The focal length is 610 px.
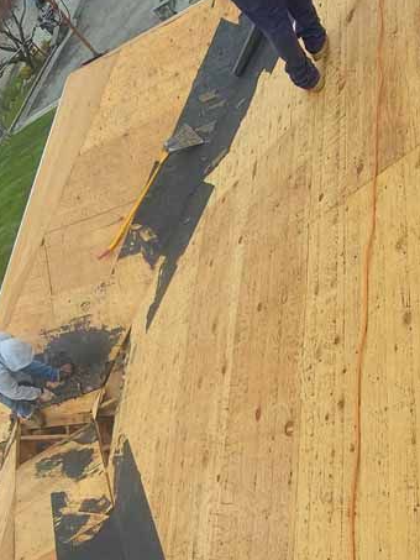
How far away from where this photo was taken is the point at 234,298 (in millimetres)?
3550

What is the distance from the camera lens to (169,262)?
4.34m

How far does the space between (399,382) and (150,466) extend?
5.58 feet

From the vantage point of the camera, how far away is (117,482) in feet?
11.9

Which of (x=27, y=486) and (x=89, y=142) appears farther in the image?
(x=89, y=142)

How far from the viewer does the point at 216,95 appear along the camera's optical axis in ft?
16.1

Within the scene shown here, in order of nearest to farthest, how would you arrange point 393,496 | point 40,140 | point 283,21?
1. point 393,496
2. point 283,21
3. point 40,140

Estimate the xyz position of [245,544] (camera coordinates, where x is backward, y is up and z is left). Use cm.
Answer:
(-266, -123, -16)

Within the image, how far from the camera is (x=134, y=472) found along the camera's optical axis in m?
3.57

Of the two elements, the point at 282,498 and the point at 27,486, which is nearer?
the point at 282,498

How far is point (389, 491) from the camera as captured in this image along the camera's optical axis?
7.26 feet

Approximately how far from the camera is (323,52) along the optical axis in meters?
3.90

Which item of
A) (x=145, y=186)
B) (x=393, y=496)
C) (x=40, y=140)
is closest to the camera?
(x=393, y=496)

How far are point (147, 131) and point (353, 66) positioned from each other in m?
2.14

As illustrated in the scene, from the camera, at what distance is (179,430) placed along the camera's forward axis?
133 inches

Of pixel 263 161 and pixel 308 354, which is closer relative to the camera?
pixel 308 354

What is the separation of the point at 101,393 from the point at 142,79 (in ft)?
9.74

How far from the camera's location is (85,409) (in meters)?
4.25

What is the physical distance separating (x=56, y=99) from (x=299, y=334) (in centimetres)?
1422

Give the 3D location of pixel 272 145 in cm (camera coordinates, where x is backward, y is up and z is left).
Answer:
(-402, 81, -40)

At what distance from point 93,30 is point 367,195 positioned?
13.7 meters

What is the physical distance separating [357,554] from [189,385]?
5.04 feet

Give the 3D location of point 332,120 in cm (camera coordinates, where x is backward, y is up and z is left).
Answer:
(-359, 86, -70)
